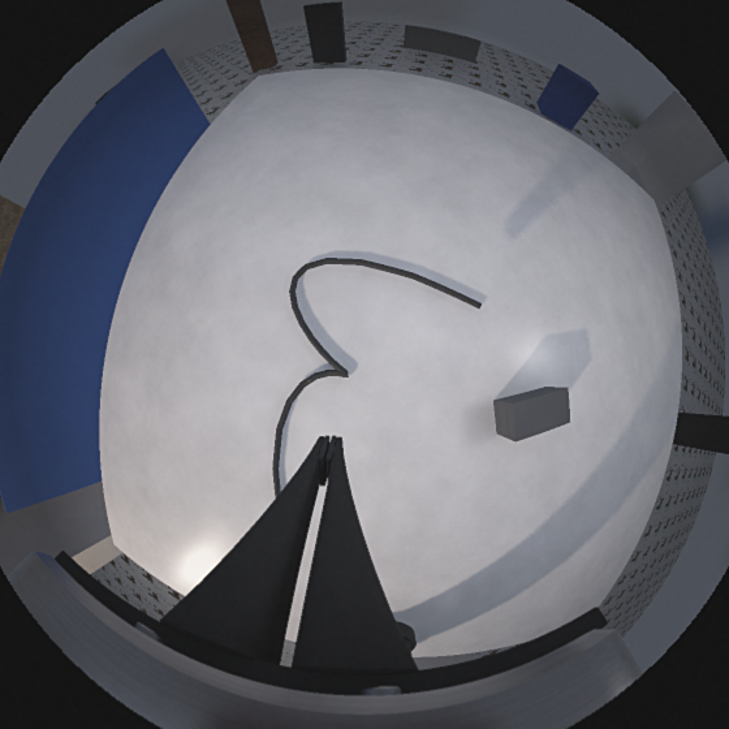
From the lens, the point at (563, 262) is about 210 mm away.
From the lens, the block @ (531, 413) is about 171 mm away.
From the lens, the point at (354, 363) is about 209 mm away.
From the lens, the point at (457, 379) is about 207 mm away.
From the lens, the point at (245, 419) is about 208 mm away.
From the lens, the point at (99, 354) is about 325 mm away.
